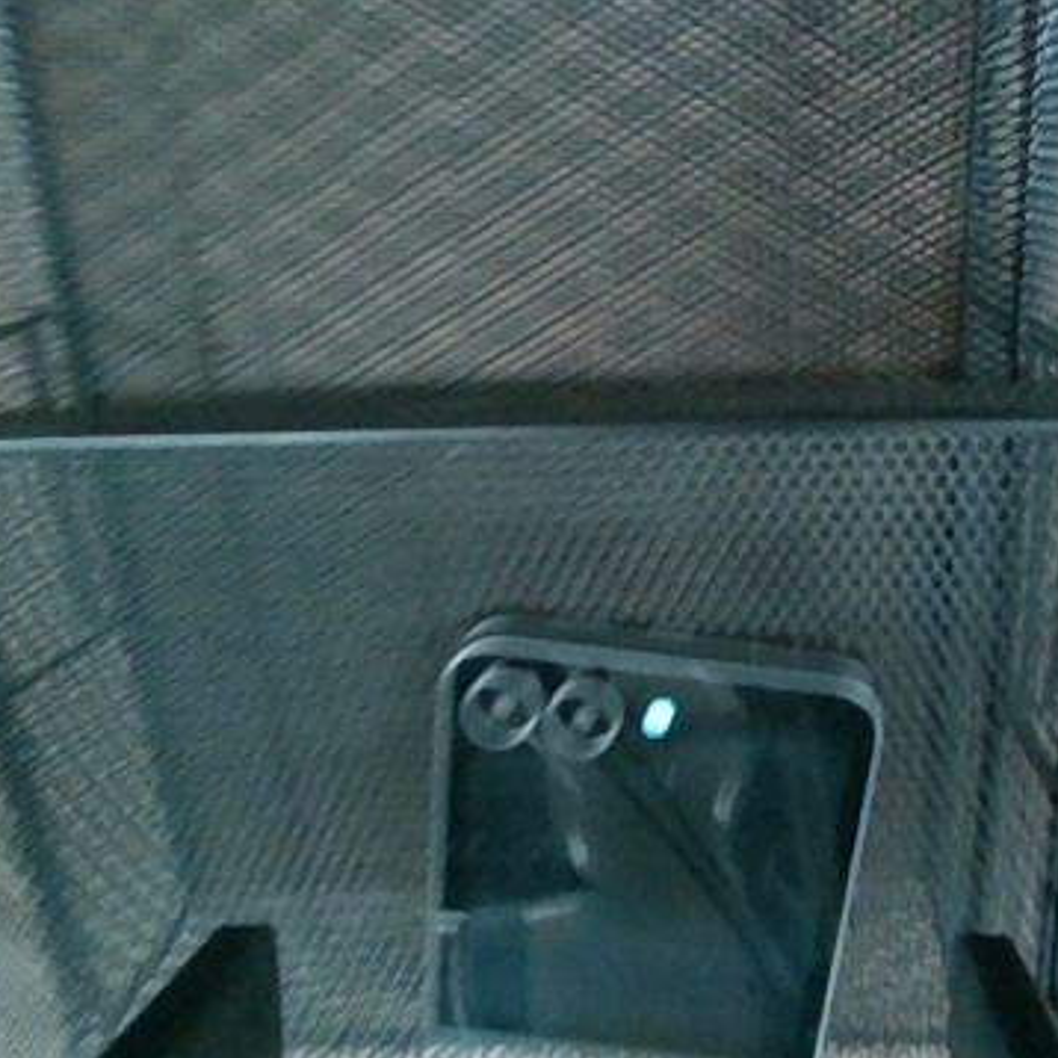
**Question:** Before the grasp: does the small squarish black phone near column 651, row 852 fit within a 5.1in grip aperture? (Y/N)
**Answer:** Y

